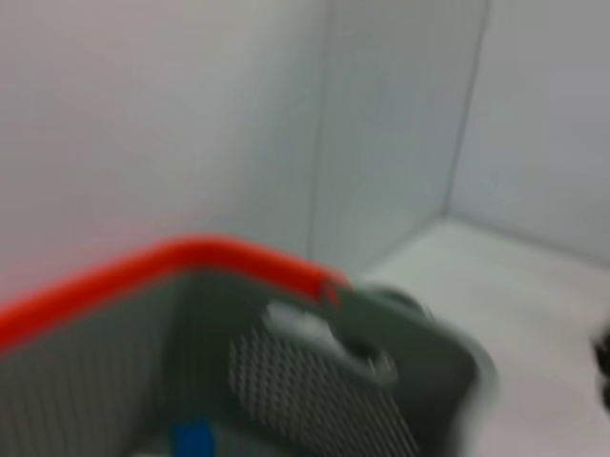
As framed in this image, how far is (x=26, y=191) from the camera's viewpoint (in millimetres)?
351

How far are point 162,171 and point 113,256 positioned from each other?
7.1 cm

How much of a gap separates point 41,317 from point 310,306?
0.175 meters

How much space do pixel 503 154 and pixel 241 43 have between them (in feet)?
1.724

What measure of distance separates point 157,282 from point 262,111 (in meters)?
0.171

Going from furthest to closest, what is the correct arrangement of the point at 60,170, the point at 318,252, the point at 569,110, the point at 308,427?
the point at 569,110 > the point at 318,252 > the point at 308,427 > the point at 60,170

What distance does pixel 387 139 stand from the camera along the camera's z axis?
688mm

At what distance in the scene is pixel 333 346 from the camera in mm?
450

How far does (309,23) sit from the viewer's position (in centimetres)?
50.3

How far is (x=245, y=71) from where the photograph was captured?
1.513ft

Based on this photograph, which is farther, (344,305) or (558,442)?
(558,442)

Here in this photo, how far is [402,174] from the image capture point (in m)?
0.754

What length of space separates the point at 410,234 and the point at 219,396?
0.438m

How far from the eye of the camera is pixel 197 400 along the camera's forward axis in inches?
19.52

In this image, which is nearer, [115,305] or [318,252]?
[115,305]

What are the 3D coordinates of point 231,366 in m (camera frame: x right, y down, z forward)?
(-0.055, 0.110, 0.478)

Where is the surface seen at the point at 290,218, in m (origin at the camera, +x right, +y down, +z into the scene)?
(-0.008, -0.014, 0.581)

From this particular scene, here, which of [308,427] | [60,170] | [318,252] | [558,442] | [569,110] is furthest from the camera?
[569,110]

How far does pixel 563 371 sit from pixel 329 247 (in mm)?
281

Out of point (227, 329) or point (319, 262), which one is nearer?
point (227, 329)

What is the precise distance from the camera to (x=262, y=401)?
0.476 meters

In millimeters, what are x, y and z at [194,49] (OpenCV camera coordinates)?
(-73, -130, 414)

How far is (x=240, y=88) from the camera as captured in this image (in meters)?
0.464
